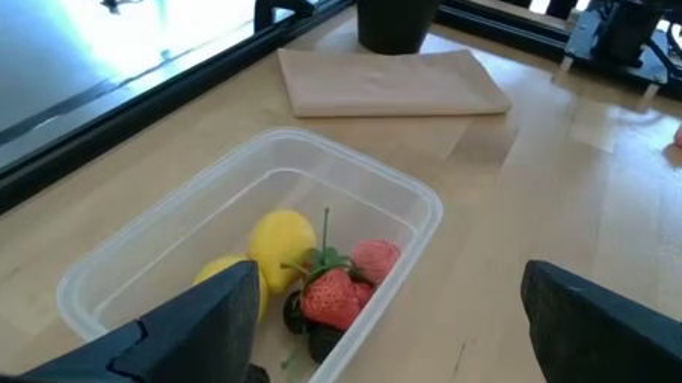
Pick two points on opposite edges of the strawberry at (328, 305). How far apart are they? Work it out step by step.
Physical span ≈ 3.0 cm
Opposite edges: (314, 320), (352, 282)
Apparent span = sqrt((352 - 314)^2 + (320 - 282)^2) = 54 px
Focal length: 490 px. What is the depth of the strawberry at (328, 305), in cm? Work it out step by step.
Distance = focal length * physical span / apparent span = 490 * 3.0 / 54 = 27.2 cm
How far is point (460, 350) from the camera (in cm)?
30.1
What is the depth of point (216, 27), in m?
2.381
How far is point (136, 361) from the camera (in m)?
0.064
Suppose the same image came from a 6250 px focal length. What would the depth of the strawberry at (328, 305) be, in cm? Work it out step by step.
Distance = focal length * physical span / apparent span = 6250 * 3.0 / 54 = 347.2 cm
